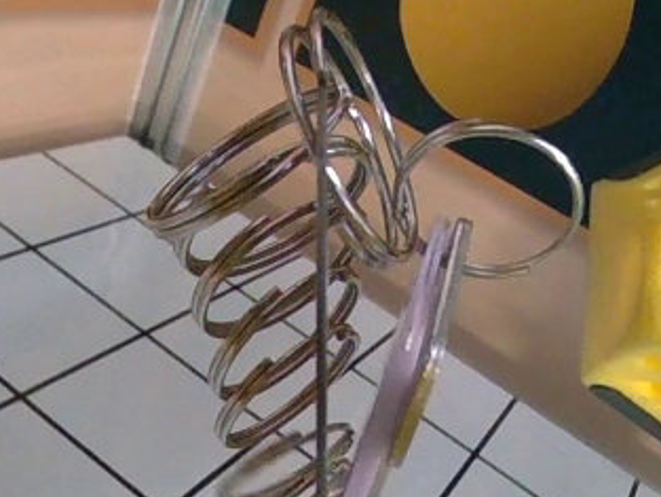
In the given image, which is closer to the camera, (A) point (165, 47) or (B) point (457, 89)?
(B) point (457, 89)

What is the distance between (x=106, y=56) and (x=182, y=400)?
1.188 ft

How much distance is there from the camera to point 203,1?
737 mm

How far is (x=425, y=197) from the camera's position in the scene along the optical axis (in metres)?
0.70

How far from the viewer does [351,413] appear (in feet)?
1.70

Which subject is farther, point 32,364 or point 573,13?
point 573,13

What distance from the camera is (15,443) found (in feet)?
1.30

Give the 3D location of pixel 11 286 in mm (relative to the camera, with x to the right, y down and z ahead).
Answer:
(-192, 23, 496)

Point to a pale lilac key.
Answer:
(406,377)

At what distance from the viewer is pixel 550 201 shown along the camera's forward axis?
0.66m

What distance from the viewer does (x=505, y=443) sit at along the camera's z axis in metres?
0.56

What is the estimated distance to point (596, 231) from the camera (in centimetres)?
13.2

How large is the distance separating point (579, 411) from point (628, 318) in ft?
1.98

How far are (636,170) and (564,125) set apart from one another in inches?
20.45

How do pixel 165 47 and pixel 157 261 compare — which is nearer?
pixel 157 261

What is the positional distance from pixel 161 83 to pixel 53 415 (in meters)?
0.42

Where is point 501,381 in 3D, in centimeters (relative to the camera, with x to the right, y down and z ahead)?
(14.1, 11.0, 68.9)

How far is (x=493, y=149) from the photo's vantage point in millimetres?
670
